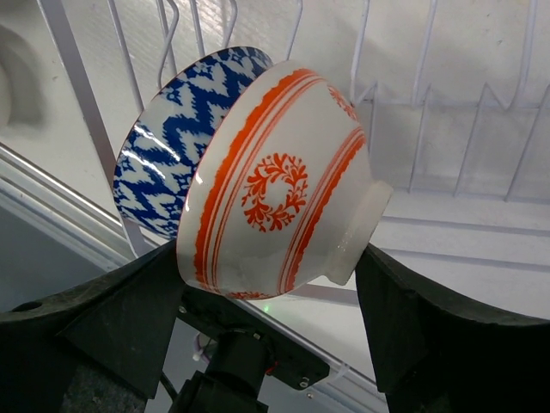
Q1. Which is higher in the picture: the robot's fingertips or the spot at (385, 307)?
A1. the robot's fingertips

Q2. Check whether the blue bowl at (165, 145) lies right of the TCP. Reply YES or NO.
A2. NO

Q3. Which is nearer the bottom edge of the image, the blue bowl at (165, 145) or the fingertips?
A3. the fingertips

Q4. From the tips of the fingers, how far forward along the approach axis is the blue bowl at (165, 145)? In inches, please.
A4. 0.9in

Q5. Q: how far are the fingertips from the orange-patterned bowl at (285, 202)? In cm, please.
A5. 3.9cm

